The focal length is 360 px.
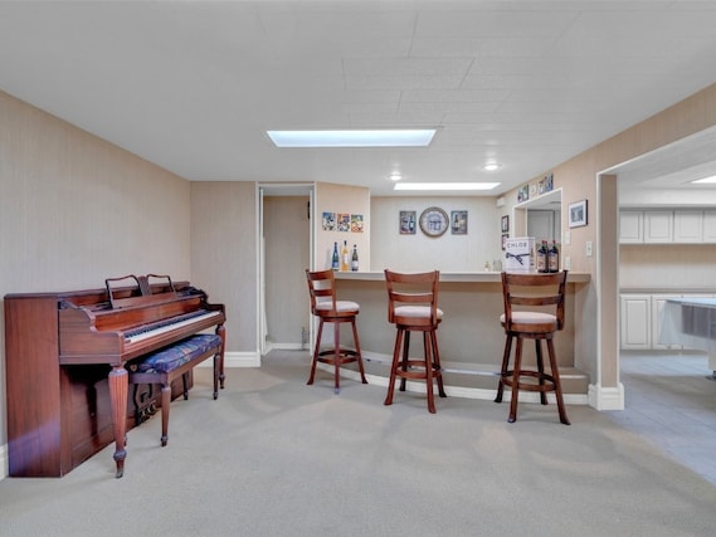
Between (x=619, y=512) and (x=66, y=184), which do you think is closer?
(x=619, y=512)

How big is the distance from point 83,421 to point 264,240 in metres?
3.21

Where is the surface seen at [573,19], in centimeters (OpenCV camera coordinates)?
(87, -100, 145)

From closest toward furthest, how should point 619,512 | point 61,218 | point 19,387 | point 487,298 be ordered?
point 619,512
point 19,387
point 61,218
point 487,298

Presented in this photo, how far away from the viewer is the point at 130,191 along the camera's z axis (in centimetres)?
324

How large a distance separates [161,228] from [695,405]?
5.17 metres

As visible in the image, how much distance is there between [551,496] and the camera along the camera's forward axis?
1.81 meters

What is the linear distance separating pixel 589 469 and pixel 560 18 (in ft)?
7.49

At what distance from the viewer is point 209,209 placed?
4.33m

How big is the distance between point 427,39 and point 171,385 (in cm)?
322

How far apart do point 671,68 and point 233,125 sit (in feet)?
8.54

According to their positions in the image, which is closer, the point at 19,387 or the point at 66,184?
the point at 19,387

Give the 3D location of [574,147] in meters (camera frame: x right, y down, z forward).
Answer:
(1.86, -1.04, 3.10)

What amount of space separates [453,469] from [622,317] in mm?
4420

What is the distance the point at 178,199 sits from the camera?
13.3 feet

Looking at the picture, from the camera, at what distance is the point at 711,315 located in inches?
137

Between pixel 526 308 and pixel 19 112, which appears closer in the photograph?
pixel 19 112

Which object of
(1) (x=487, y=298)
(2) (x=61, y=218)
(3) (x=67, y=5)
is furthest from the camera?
(1) (x=487, y=298)

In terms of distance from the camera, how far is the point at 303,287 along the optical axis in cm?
515

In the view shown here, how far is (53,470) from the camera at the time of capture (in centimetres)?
204

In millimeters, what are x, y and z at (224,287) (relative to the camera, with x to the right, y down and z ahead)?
(-1586, 225, 4330)

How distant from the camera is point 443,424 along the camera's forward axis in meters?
2.63

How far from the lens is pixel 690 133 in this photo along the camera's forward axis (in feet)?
7.01
